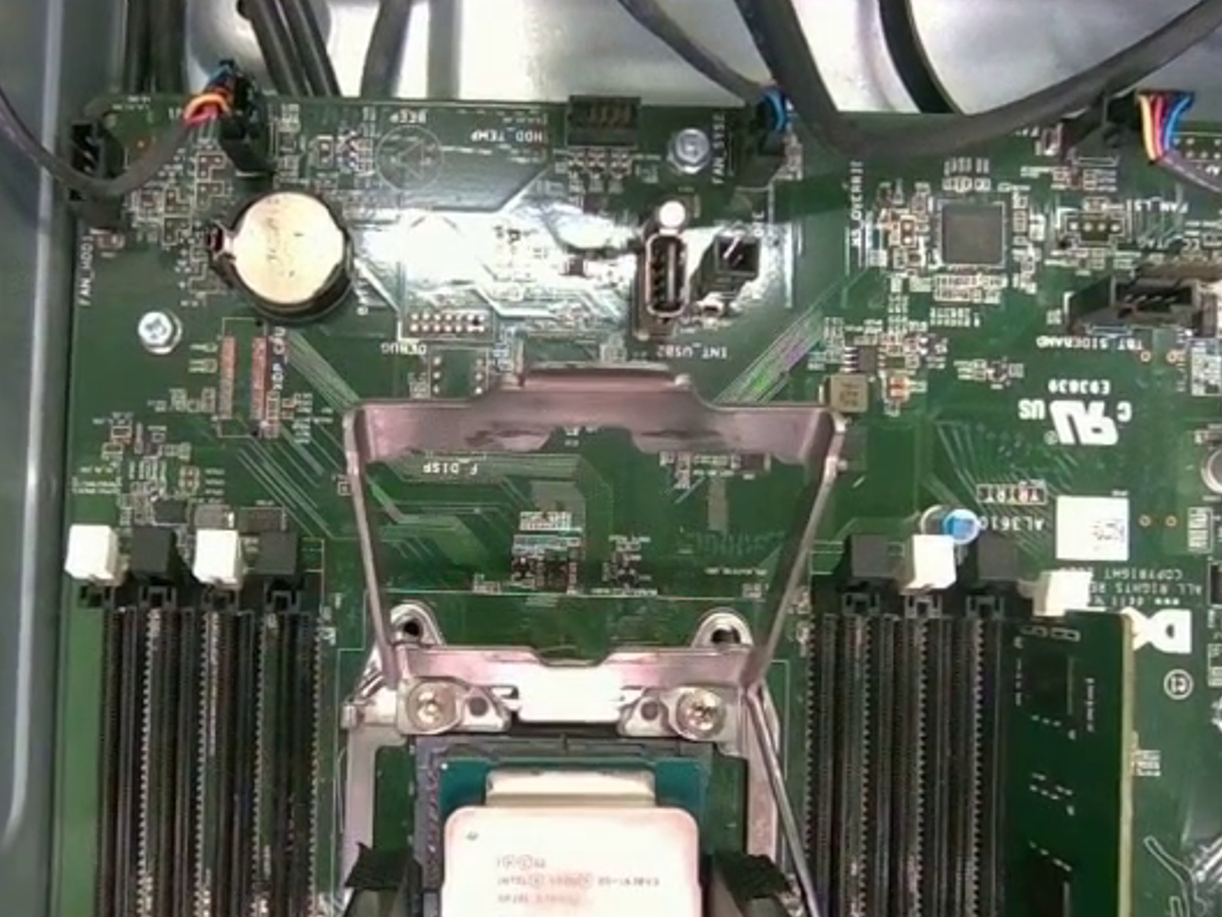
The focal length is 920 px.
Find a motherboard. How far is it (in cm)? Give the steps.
Location: (1007, 661)
Opposite edges: (651, 893), (656, 106)
Size in the image = sqrt((656 - 651)**2 + (893 - 106)**2) = 787 px
Actual size ~ 13.9 cm
Distance = focal length * actual size / size in the image = 920 * 13.9 / 787 = 16.2 cm
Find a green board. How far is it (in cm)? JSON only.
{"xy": [906, 302], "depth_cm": 16.6}
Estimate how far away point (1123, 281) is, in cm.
15.4
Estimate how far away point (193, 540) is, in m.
0.155
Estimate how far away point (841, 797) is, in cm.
16.1
